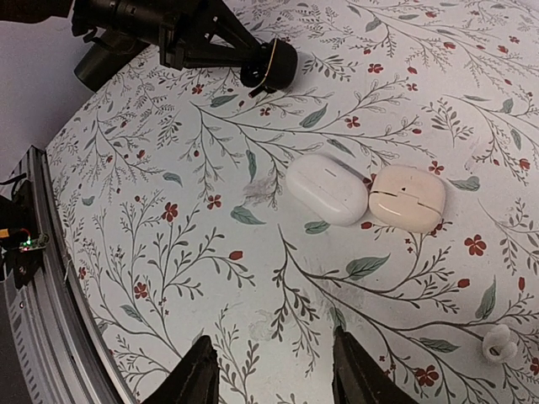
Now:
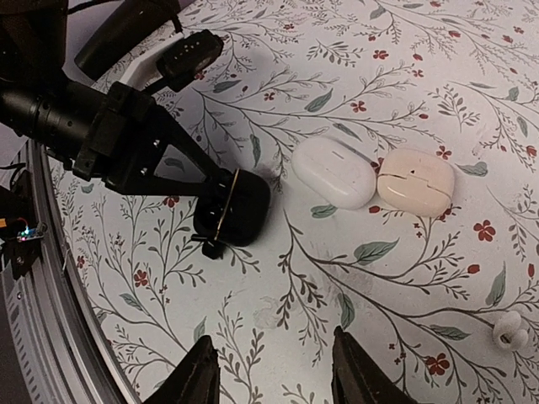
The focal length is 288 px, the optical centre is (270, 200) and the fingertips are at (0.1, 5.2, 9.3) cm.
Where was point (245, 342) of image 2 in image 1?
[241, 354]
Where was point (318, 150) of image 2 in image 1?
[312, 167]
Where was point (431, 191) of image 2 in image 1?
[422, 208]
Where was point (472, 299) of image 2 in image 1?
[462, 312]
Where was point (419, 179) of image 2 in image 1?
[410, 196]
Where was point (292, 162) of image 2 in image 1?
[287, 178]
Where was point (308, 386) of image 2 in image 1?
[301, 396]
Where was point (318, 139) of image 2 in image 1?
[312, 156]
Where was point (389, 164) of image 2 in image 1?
[381, 181]
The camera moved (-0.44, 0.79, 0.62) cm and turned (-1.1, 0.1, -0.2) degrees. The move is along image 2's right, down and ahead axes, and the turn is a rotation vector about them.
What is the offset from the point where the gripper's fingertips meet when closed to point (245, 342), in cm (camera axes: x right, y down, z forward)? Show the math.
Match in image 1: (241, 354)
Lens distortion: too large to triangulate
Depth ~ 17.9 cm
Right of the camera ~ -1.7 cm
Down from the camera ~ 9.7 cm
Offset = (right, down, depth) - fingertips = (-1.7, 9.7, 17.9) - (0.1, 5.2, 9.3) = (-1.8, 4.5, 8.6) cm
Between the fingers? no
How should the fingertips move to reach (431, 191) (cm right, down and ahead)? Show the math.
Match in image 1: (422, 208)
Lens distortion: too large to triangulate
Depth ~ 16.3 cm
Right of the camera ~ 10.2 cm
Down from the camera ~ -0.6 cm
Offset = (right, down, depth) - fingertips = (10.2, -0.6, 16.3) - (0.1, 5.2, 9.3) = (10.1, -5.8, 7.0) cm
Between the fingers? no
